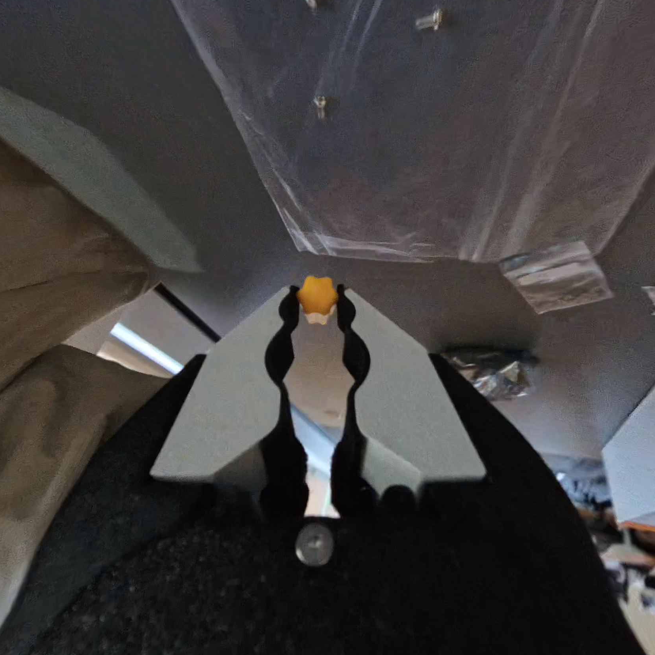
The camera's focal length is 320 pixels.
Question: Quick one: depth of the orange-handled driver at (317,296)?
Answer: Somewhere near 132 millimetres.

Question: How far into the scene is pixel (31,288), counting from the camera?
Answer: That's 212 millimetres.

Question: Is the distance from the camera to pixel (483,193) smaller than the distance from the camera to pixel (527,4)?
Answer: No

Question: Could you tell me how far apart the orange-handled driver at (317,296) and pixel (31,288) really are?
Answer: Looks like 215 millimetres.

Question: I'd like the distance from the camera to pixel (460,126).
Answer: Around 133 millimetres.

